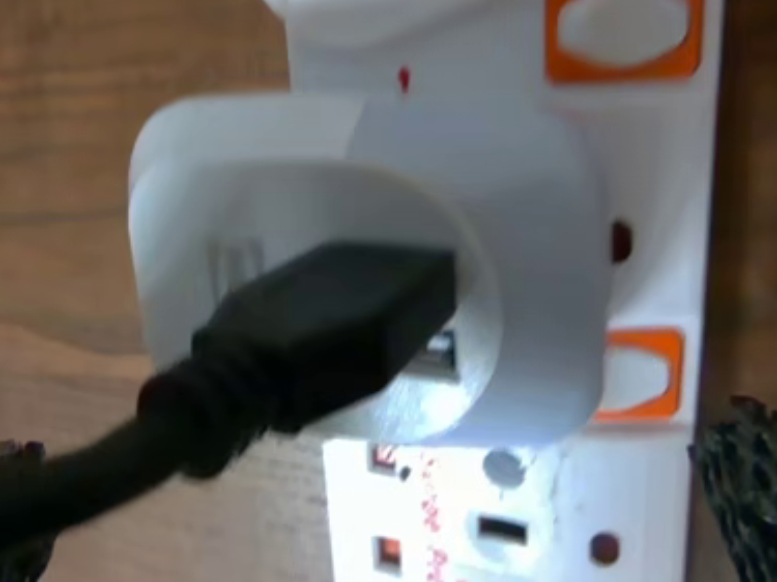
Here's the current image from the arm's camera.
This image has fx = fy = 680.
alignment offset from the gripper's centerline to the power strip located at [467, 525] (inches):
right: 0.9 / down: 1.2
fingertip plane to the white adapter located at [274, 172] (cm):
0.5
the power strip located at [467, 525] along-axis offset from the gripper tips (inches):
0.7
